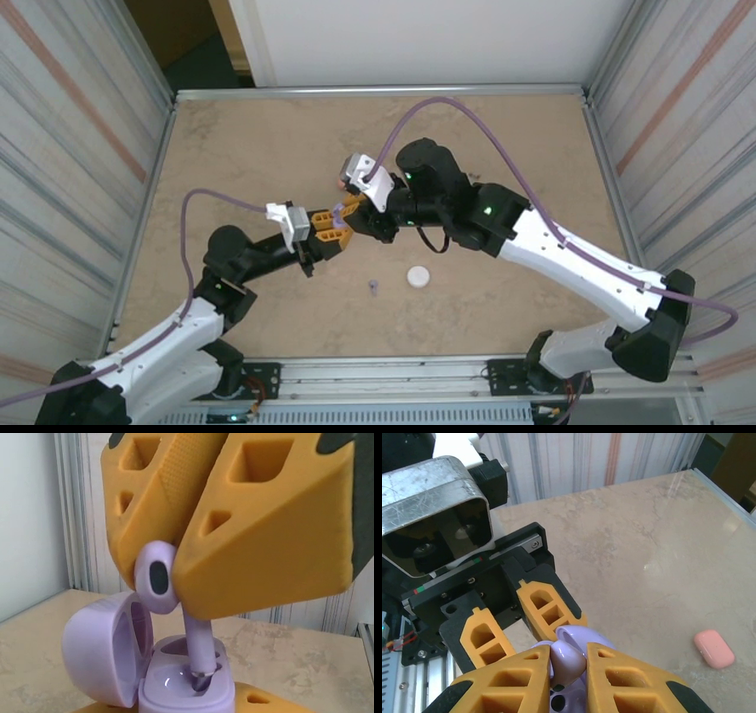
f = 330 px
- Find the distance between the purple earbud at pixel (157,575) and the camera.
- 2.6 inches
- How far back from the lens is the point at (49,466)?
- 34.8 inches
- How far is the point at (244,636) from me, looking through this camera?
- 26.3 inches
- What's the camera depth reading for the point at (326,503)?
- 2.3 inches
